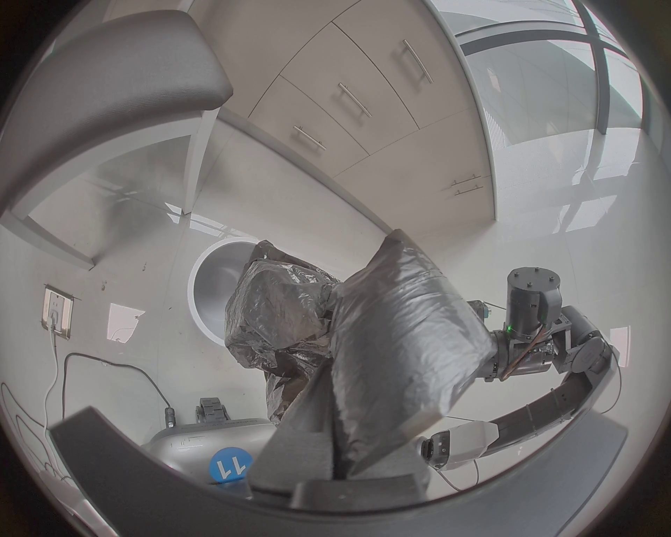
(1) What's the depth to the point at (296, 245)?
A: 125.8 cm
B: 44.7 cm
C: 75.0 cm
Solution: C
(2) Tell me which of the point at (189, 214) and the point at (500, 287) sits nearer to the lens.
A: the point at (500, 287)
B: the point at (189, 214)
Solution: B
(3) which is nearer, the point at (463, 172) or the point at (209, 244)
A: the point at (209, 244)
B: the point at (463, 172)
Solution: A
(4) Depth of the point at (285, 175) from the viewer?
A: 75.2 cm
B: 152.2 cm
C: 106.9 cm
D: 216.5 cm
Solution: A
